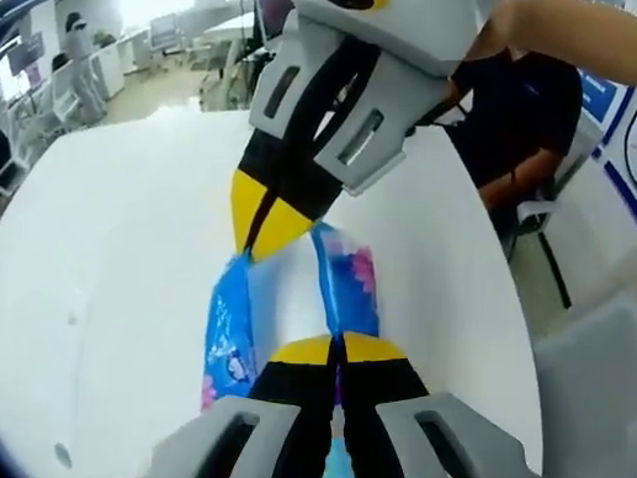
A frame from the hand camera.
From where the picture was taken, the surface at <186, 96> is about 223.3 cm away.
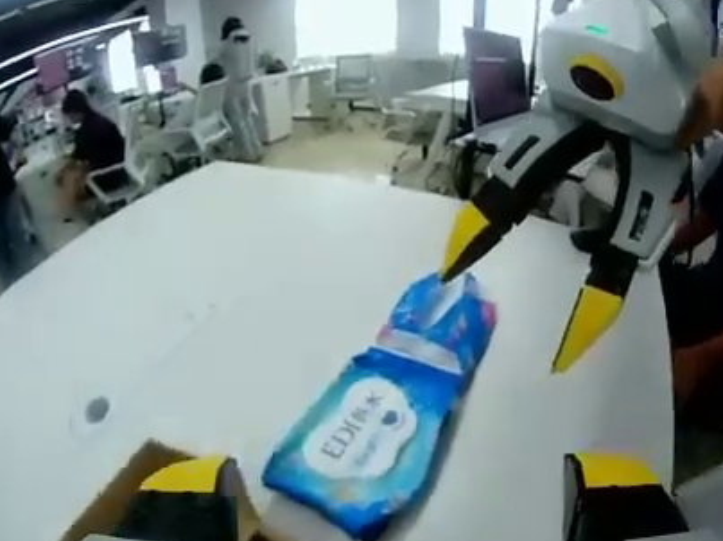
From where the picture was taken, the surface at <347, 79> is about 426.3 cm away.
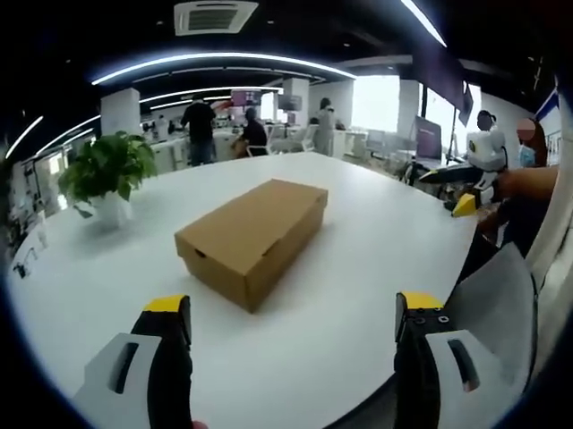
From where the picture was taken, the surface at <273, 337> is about 21.5 cm away.
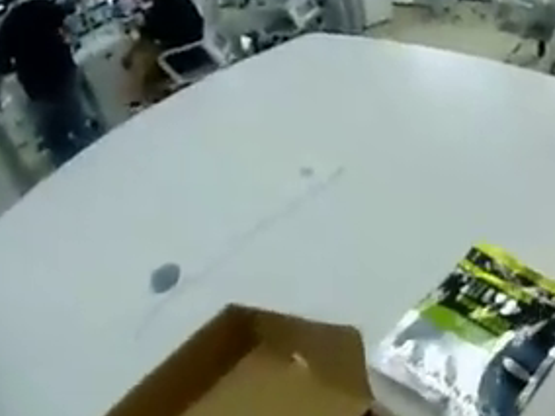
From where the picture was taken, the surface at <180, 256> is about 45.8 cm away.
